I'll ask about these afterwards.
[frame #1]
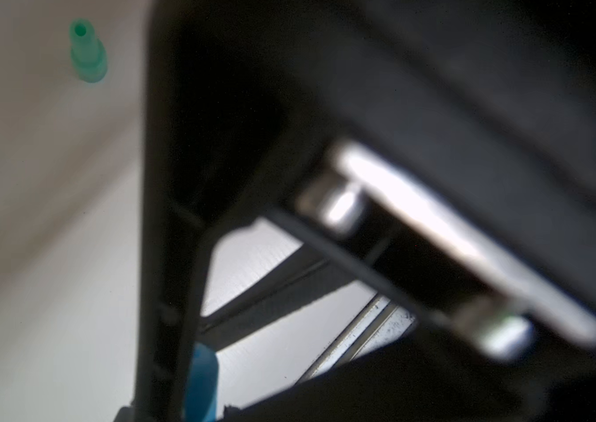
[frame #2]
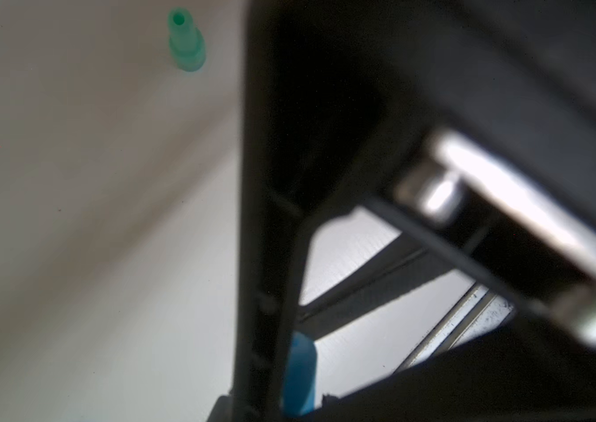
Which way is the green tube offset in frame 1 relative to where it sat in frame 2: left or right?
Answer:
left
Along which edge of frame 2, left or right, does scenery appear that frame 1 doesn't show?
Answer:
left
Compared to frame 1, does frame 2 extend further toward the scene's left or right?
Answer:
left
